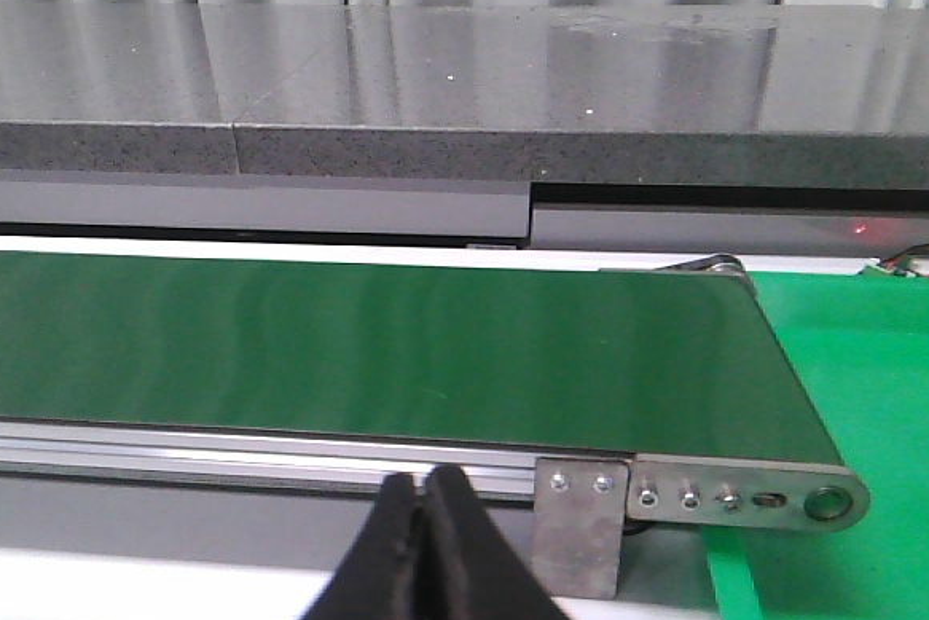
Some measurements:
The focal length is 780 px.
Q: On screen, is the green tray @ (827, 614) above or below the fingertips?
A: Below
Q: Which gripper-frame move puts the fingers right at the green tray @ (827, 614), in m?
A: Right by 0.154 meters, then down by 0.144 meters, then forward by 0.149 meters
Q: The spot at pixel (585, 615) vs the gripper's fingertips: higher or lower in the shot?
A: Lower
